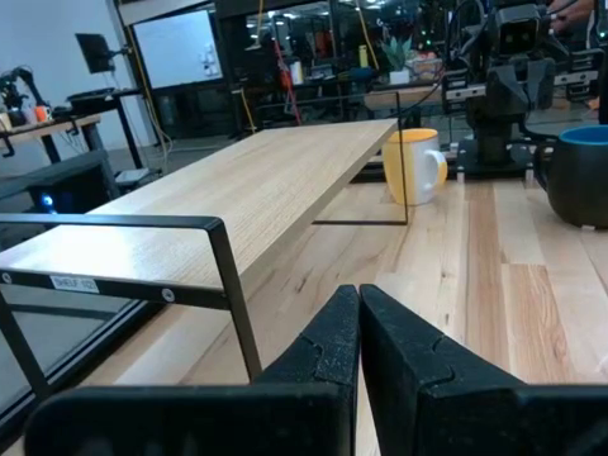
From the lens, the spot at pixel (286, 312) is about 43.1 cm away.
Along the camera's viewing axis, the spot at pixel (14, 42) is 399.9 cm out.
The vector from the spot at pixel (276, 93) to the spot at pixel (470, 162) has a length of 414.7 cm.
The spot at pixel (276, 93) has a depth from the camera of 457.2 cm.
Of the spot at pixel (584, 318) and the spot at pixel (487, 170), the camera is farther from the spot at pixel (487, 170).
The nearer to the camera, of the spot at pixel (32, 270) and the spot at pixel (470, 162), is the spot at pixel (32, 270).
